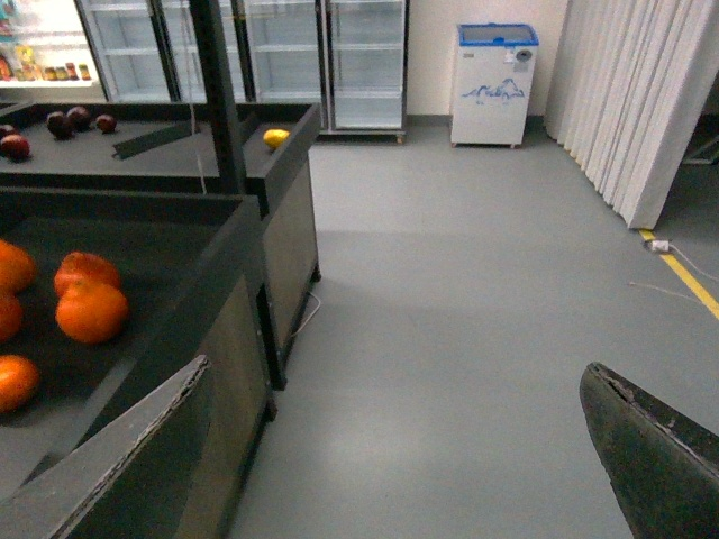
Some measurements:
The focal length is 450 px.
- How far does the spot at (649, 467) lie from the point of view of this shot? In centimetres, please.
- 7.9 centimetres
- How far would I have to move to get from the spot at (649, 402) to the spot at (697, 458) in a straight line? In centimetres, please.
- 1.4 centimetres
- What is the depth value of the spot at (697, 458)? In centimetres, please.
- 7.0 centimetres
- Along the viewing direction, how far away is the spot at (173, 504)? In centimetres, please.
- 8.3 centimetres
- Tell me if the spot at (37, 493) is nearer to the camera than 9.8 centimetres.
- yes
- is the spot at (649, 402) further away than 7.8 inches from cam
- no
